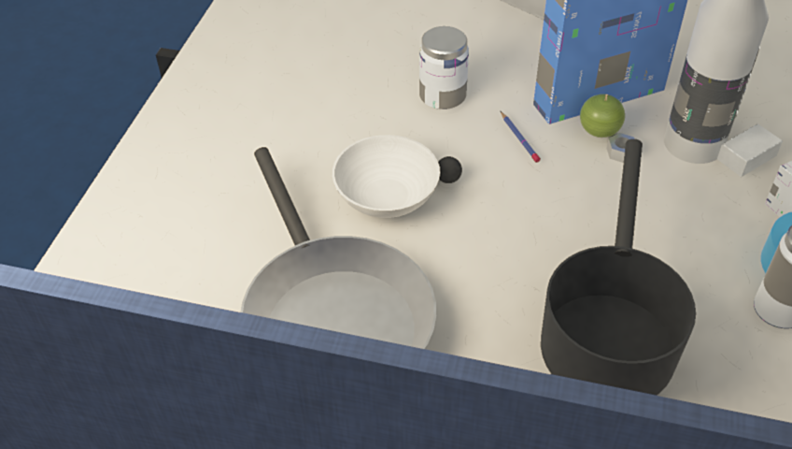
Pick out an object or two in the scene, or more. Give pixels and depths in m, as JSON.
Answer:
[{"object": "pot", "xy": [617, 307], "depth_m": 1.157}, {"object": "nut", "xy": [615, 145], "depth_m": 1.334}]

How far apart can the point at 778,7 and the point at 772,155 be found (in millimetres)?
402

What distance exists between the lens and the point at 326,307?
116.4 centimetres

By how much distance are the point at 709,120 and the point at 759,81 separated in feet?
0.820

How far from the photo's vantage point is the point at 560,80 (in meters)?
1.338

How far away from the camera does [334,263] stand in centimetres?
119.9

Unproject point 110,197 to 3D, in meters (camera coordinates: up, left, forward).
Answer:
(0.038, 0.410, 1.306)

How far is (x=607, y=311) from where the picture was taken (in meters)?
1.152

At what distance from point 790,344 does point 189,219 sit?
80.7 centimetres

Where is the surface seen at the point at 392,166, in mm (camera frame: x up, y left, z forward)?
(85, 5, 1324)

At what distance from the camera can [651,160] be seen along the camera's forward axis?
1341 mm

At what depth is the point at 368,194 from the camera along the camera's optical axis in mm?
1298

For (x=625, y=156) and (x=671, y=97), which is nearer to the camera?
(x=625, y=156)

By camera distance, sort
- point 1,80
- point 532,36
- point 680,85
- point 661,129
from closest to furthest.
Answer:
point 680,85 < point 661,129 < point 532,36 < point 1,80

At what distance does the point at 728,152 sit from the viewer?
1315 mm

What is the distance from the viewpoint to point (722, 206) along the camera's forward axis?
1.277 m

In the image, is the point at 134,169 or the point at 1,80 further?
the point at 1,80
